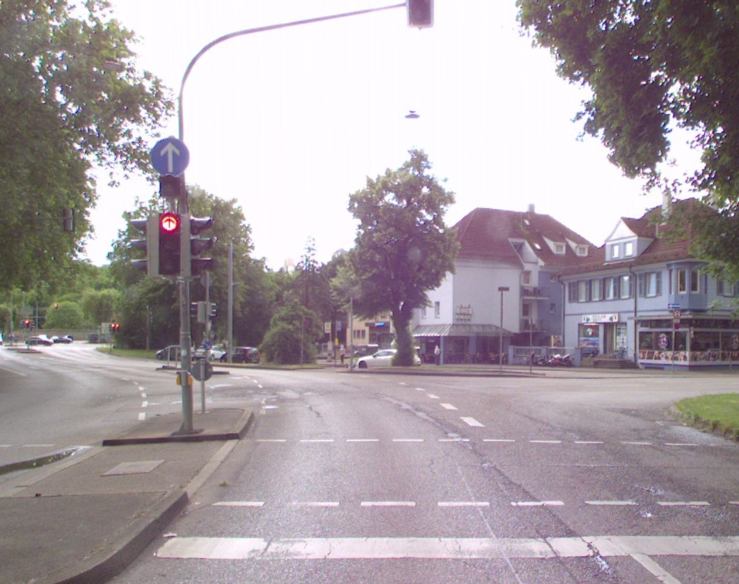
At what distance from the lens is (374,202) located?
37077 millimetres

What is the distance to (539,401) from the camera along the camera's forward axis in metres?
17.4

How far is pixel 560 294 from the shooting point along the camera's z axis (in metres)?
60.4

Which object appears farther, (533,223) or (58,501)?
(533,223)

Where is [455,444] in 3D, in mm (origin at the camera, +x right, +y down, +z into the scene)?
(1277, 2187, 9587)

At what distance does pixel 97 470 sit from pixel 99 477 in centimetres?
41

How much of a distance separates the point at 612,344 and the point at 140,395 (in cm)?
3794

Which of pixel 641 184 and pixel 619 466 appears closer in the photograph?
pixel 619 466

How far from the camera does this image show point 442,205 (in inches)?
1373

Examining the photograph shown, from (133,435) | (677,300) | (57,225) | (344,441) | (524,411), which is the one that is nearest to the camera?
(344,441)

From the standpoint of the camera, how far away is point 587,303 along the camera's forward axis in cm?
5091

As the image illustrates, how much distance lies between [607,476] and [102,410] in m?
12.6

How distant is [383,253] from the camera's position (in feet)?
123

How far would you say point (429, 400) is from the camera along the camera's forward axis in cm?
1707

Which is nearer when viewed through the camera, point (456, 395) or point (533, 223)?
point (456, 395)

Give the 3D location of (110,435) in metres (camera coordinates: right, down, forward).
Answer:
(-4.35, 2.44, 11.83)

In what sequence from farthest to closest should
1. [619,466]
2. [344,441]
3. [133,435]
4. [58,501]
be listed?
[133,435], [344,441], [619,466], [58,501]

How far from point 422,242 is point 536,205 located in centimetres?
3463

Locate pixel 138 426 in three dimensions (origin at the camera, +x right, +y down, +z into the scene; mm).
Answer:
(-4043, 2379, 12278)

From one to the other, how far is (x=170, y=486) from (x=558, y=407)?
10868 millimetres

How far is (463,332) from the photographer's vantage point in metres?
57.0

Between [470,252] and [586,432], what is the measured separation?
46897 mm

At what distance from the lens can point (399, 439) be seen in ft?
33.5
